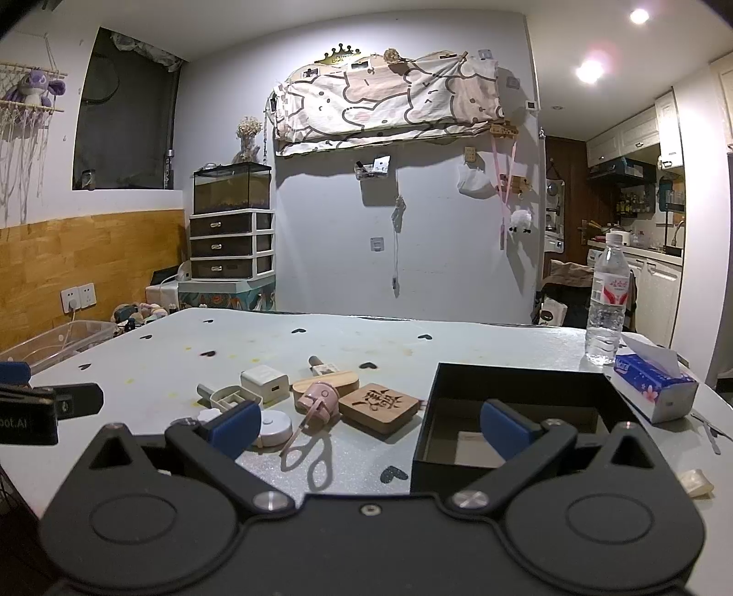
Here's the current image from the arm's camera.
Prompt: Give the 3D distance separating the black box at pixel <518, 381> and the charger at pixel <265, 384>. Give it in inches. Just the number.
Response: 11.7

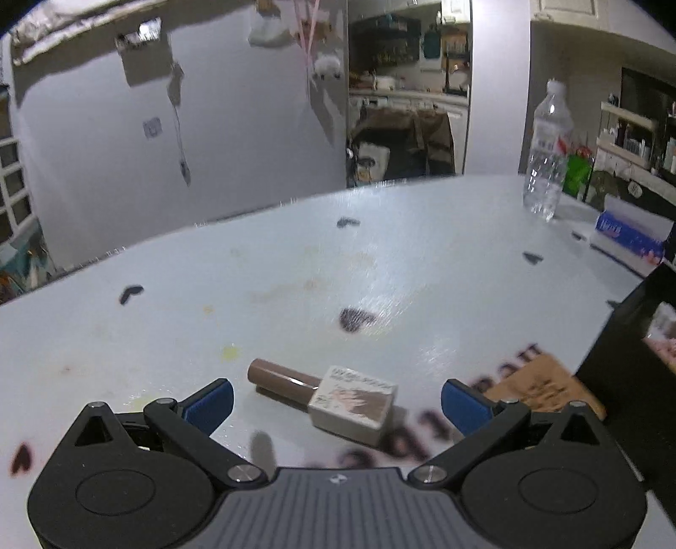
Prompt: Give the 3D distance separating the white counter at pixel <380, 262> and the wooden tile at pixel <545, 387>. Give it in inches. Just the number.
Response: 7.5

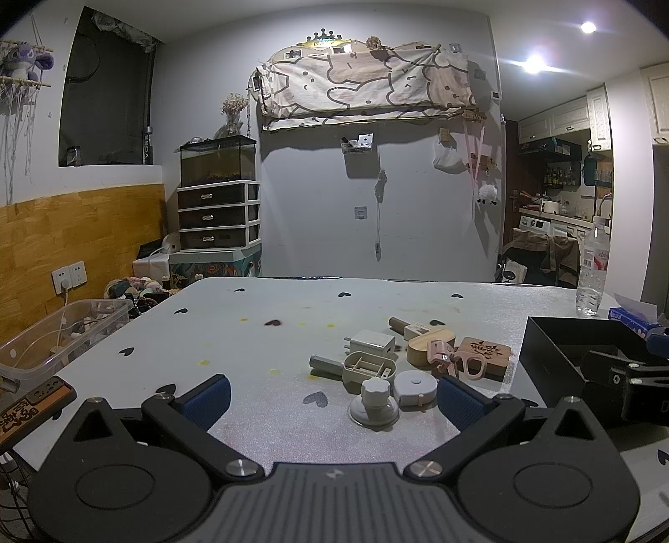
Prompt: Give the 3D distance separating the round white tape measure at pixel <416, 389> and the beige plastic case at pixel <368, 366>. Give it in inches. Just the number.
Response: 2.9

